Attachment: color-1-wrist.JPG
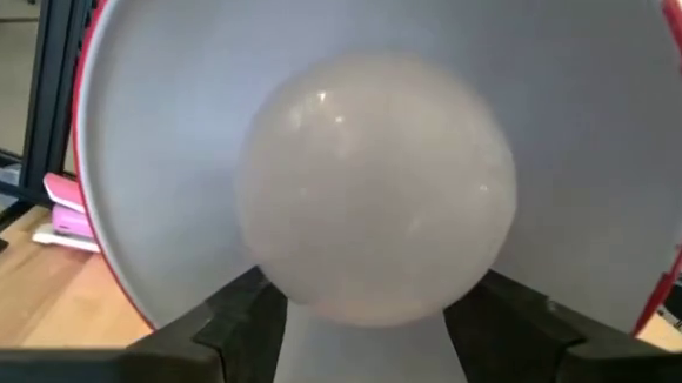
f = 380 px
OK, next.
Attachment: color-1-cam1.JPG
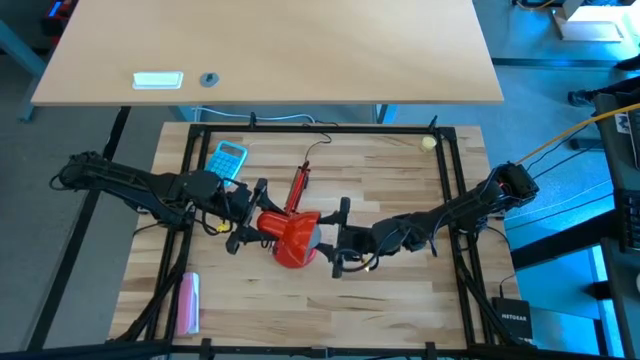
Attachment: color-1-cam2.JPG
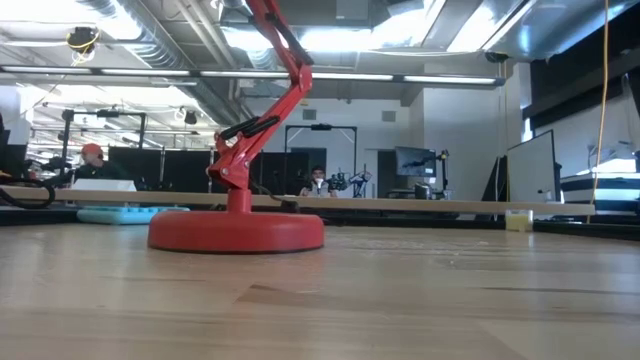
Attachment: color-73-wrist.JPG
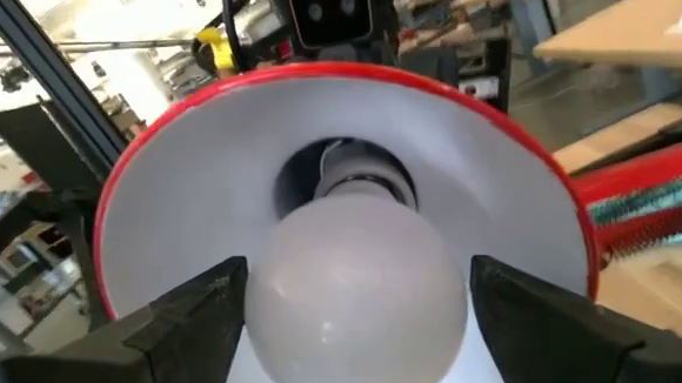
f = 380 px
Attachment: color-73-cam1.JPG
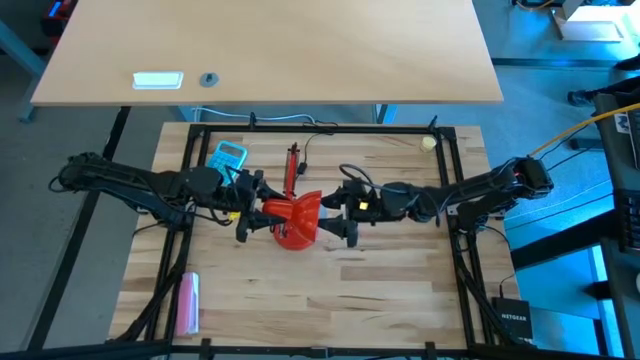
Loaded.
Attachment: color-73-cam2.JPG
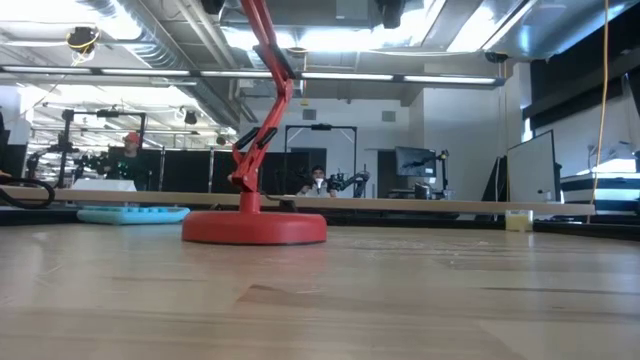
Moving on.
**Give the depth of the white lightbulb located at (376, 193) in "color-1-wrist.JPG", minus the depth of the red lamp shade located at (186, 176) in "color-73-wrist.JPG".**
-1.5 in

